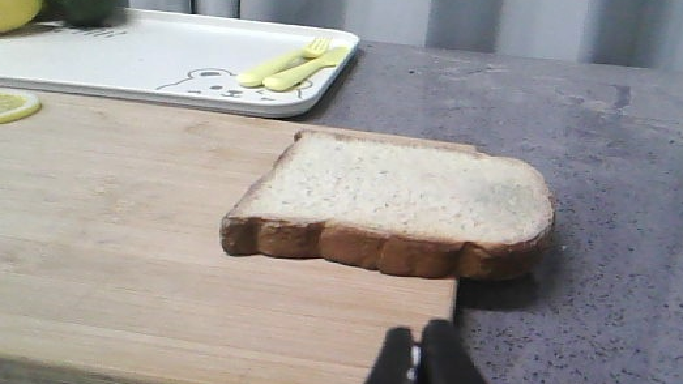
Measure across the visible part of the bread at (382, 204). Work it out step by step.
Physical span: about 13.5 cm
Edge pixels: (251, 188), (551, 226)
Apparent span = sqrt((551 - 251)^2 + (226 - 188)^2) = 302 px
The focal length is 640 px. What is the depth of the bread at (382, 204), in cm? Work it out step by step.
Distance from the camera = focal length * physical span / apparent span = 640 * 13.5 / 302 = 28.6 cm
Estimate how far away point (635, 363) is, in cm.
25.2
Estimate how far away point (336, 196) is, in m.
0.290
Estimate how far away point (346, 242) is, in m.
0.267
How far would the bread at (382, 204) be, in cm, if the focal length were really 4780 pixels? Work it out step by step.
Distance from the camera = focal length * physical span / apparent span = 4780 * 13.5 / 302 = 213.7 cm
